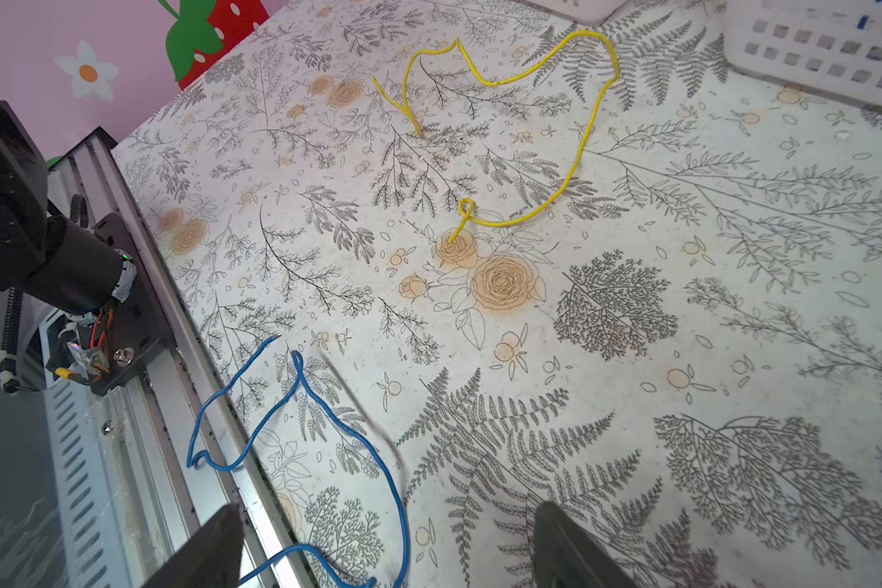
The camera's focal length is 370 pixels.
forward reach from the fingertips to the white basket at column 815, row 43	170 millimeters
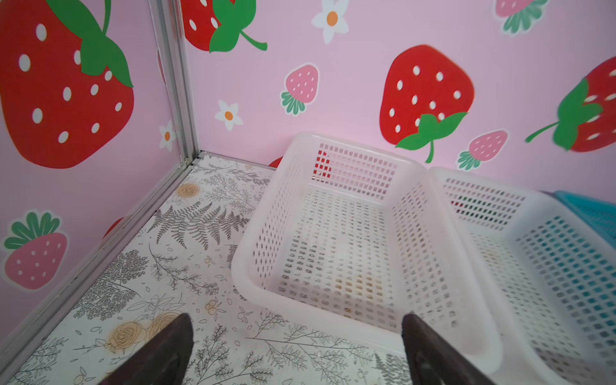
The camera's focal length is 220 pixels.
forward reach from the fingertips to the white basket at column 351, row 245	245 millimeters
